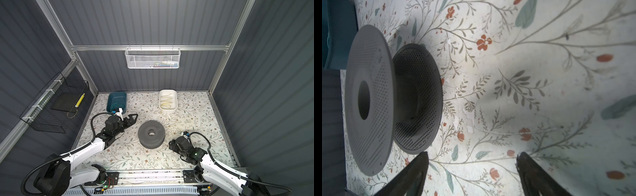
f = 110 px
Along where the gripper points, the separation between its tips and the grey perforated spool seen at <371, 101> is 6.5 cm.
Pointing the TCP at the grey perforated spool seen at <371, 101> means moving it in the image up.
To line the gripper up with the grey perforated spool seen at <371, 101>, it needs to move 13.1 cm to the left.
